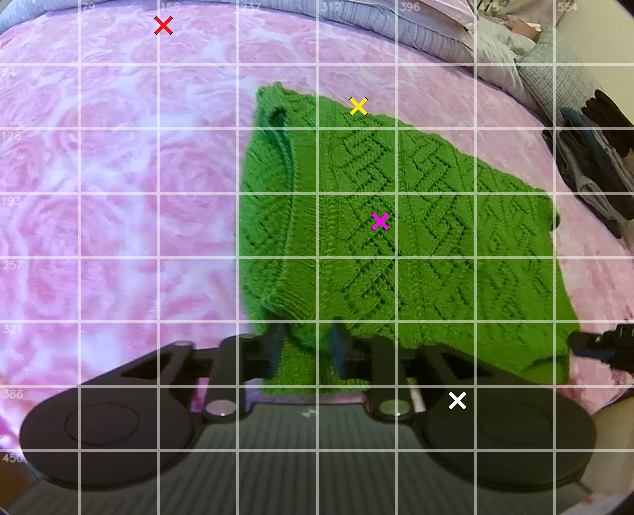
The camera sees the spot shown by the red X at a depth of 373 mm.
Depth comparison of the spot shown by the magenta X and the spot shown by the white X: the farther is the spot shown by the magenta X.
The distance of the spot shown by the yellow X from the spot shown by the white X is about 376 mm.
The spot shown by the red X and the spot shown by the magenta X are 549 mm apart.
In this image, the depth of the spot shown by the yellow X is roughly 353 mm.
